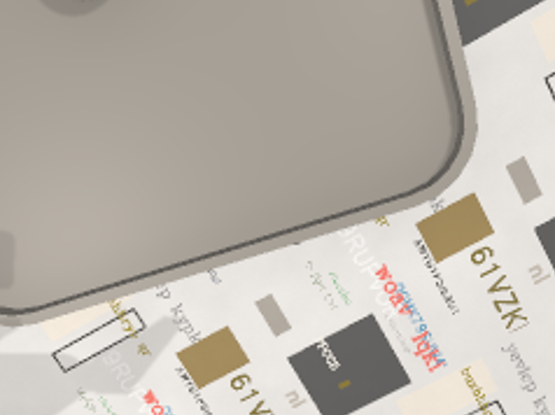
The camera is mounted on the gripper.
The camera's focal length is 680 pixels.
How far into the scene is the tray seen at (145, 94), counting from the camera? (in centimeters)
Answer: Its depth is about 37.5 centimeters.
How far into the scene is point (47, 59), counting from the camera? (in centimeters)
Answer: Its depth is about 37.0 centimeters.
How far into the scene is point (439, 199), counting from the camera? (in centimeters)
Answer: Its depth is about 39.3 centimeters.
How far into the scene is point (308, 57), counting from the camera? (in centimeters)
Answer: Its depth is about 37.3 centimeters.
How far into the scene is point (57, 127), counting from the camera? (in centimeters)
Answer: Its depth is about 37.8 centimeters.
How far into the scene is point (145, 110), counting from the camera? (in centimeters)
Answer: Its depth is about 37.7 centimeters.
